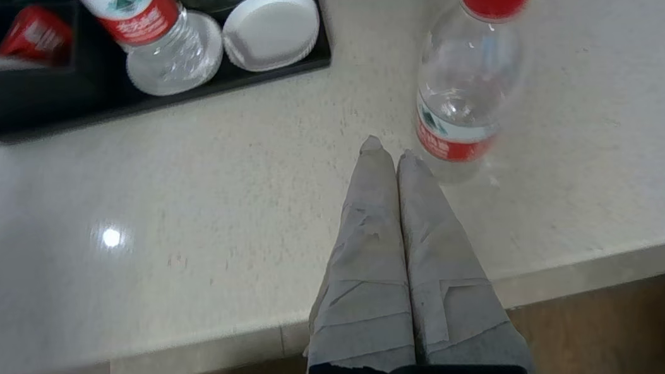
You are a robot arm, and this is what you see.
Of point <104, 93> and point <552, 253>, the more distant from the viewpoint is point <104, 93>.
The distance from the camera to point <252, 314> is 0.335 m.
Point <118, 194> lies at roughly 0.396 m from the camera.
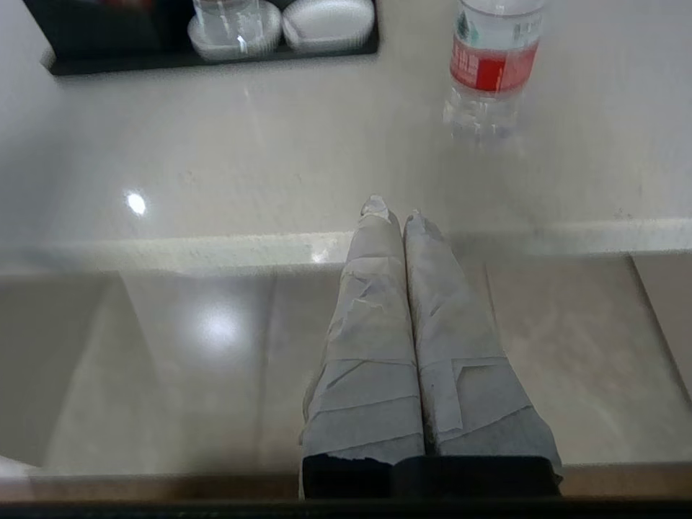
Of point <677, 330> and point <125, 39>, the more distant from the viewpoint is point <677, 330>.
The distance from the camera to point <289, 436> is 1.126 m.
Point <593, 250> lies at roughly 0.357 m from the camera.
